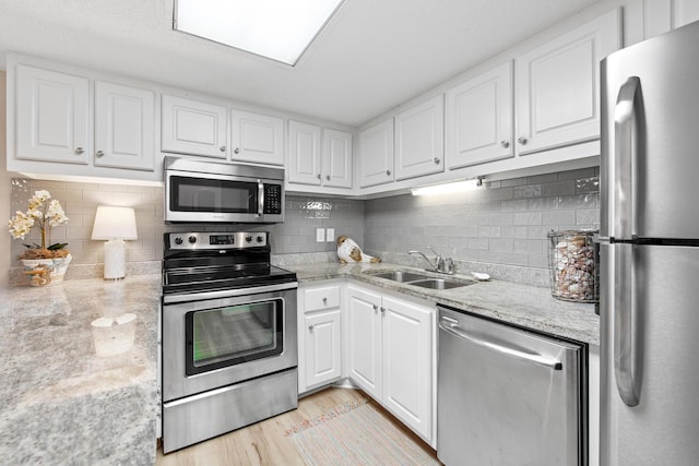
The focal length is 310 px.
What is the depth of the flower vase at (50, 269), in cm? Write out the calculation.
Endpoints: (22, 265), (72, 259)
Actual span ~ 28.2 cm
Span in the image = sqrt((72 - 22)**2 + (265 - 259)**2) = 50 px
Depth = focal length * actual span / span in the image = 310 * 28.2 / 50 = 174.8 cm
